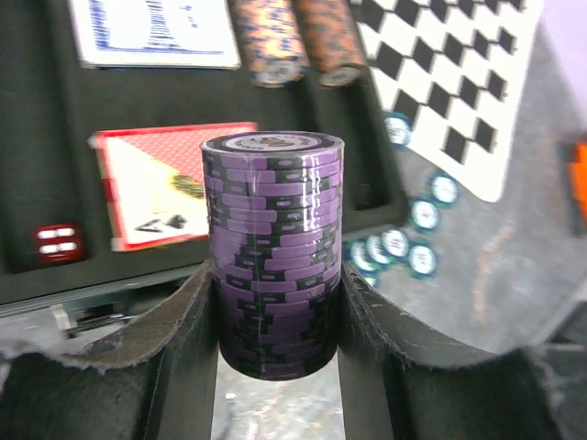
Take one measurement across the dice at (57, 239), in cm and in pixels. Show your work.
Actual size: about 1.9 cm
Opposite edges: (56, 225), (61, 262)
Apparent size = sqrt((61 - 56)^2 + (262 - 225)^2) = 37 px
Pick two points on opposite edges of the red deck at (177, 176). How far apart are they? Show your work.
Actual size: about 6.6 cm
Opposite edges: (174, 127), (183, 241)
Apparent size = sqrt((183 - 174)^2 + (241 - 127)^2) = 114 px
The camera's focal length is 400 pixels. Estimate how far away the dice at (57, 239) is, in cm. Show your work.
Depth = focal length * actual size / apparent size = 400 * 1.9 / 37 = 20.5 cm
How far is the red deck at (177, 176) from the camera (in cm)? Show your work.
Depth = focal length * actual size / apparent size = 400 * 6.6 / 114 = 23.2 cm
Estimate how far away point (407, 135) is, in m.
0.40
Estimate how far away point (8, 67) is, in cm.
22.3
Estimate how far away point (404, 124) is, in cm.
39.7
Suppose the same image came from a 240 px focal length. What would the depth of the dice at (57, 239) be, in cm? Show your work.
Depth = focal length * actual size / apparent size = 240 * 1.9 / 37 = 12.3 cm
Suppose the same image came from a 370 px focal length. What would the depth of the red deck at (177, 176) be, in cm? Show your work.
Depth = focal length * actual size / apparent size = 370 * 6.6 / 114 = 21.4 cm
